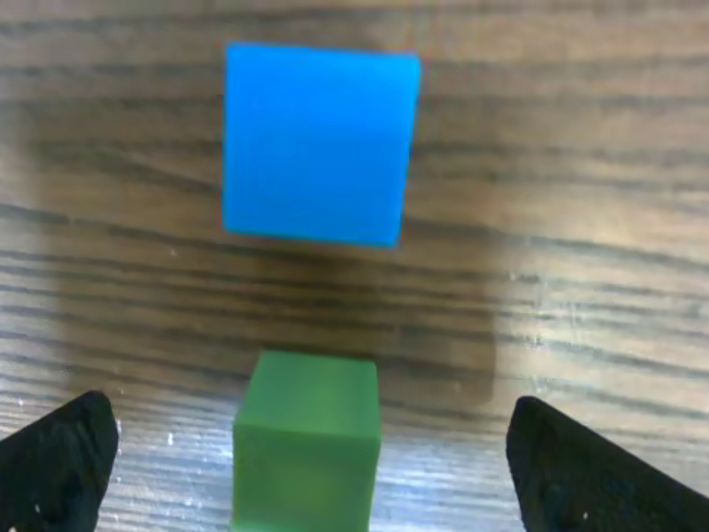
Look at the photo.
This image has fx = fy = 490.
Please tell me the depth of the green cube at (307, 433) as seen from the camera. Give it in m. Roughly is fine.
0.08 m
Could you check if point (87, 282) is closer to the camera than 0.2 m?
yes
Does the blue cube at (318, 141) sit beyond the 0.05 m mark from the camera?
yes
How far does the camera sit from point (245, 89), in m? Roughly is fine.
0.07 m
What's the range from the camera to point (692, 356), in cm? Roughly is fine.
11 cm
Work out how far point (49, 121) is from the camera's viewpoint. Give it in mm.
91 mm
